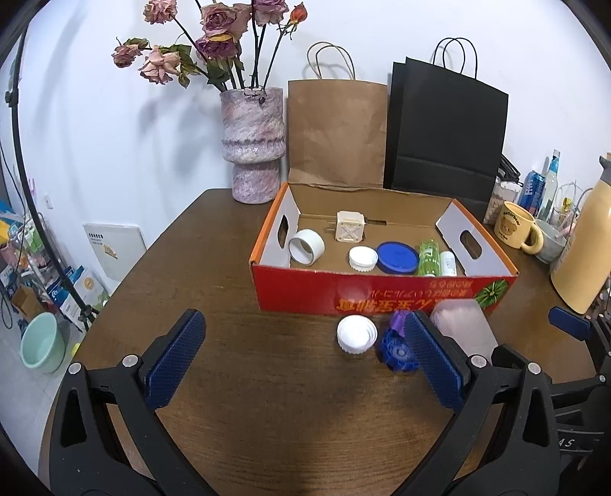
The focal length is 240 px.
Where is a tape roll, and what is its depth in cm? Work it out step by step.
Location: (306, 247)
Edges: (293, 259), (318, 234)
Size in the image = √((318 - 293)² + (259 - 234)²) = 35 px
Physical size ≈ 4.9 cm
Depth = focal length · physical size / size in the image = 240 · 4.9 / 35 = 33.6 cm
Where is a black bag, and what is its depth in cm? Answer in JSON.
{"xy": [446, 119], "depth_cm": 33.9}
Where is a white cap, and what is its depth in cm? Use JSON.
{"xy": [357, 333], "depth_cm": 21.7}
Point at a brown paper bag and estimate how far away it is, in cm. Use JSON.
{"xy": [336, 118], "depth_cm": 41.2}
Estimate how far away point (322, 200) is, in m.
0.412
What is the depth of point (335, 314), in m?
0.249
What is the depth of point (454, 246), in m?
0.346
